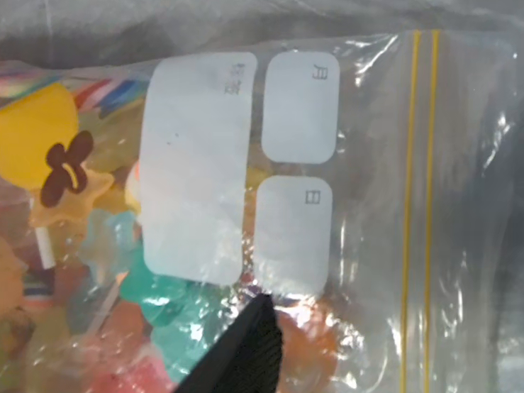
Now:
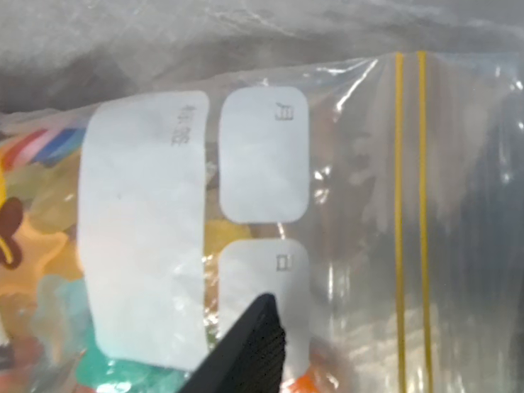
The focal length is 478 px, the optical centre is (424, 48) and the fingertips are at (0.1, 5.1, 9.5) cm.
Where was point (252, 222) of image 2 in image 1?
[287, 161]
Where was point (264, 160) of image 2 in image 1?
[300, 110]
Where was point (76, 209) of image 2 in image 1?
[138, 145]
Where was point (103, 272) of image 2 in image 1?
[156, 199]
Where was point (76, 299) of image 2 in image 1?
[123, 228]
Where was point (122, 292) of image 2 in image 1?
[171, 217]
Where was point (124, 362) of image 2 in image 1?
[167, 278]
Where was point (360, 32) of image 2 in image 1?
[383, 15]
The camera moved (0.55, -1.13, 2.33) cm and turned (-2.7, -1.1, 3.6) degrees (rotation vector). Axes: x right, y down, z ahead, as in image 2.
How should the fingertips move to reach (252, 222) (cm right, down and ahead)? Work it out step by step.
In image 1: (287, 161)
Lens distortion: small
Without the rotation = (287, 161) rotated by (2.7, 1.1, -3.6) degrees = (305, 145)
Disparity in y = 145 − 222 = -77 px
Pixels from centre = 145 − 48 = 97 px
Depth = (focal length × move down − pixels from centre × move ahead) ÷ disparity = (478 × (-1.13) − 97 × 2.33) ÷ (-77) = (-540.14 − 226.01) ÷ (-77) = -766.15 ÷ (-77) = 9.9 cm
Right of the camera ≈ -3.6 cm
Down from the camera ≈ 3.4 cm
Offset = (right, down, depth) − fingertips = (-3.6, 3.4, 9.9) − (0.1, 5.1, 9.5) = (-3.7, -1.7, 0.4) cm
Between the fingers? maybe
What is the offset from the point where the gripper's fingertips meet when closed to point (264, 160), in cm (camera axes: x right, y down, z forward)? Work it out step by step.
In image 1: (300, 110)
Lens distortion: small
Without the rotation = (300, 110) rotated by (2.7, 1.1, -3.6) degrees = (314, 94)
Disparity in y = 94 − 160 = -66 px
Pixels from centre = 94 − 48 = 46 px
Depth = (focal length × move down − pixels from centre × move ahead) ÷ disparity = (478 × (-1.13) − 46 × 2.33) ÷ (-66) = (-540.14 − 107.18) ÷ (-66) = -647.32 ÷ (-66) = 9.8 cm
Right of the camera ≈ -3.3 cm
Down from the camera ≈ 2.1 cm
Offset = (right, down, depth) − fingertips = (-3.3, 2.1, 9.8) − (0.1, 5.1, 9.5) = (-3.4, -3.0, 0.3) cm
Between the fingers? no
